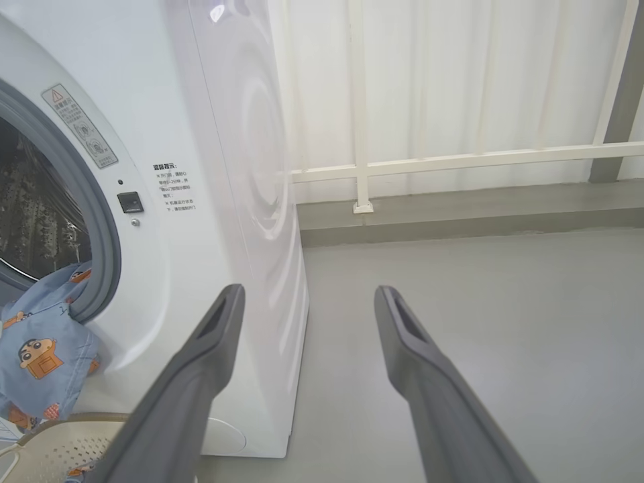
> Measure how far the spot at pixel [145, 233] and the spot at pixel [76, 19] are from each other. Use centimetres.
19.2
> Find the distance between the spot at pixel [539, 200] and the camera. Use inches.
48.4
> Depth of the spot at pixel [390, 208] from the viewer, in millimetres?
1295
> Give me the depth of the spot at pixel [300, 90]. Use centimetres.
116.2
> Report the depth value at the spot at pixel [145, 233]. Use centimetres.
34.8
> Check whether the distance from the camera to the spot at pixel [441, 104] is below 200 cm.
Yes.
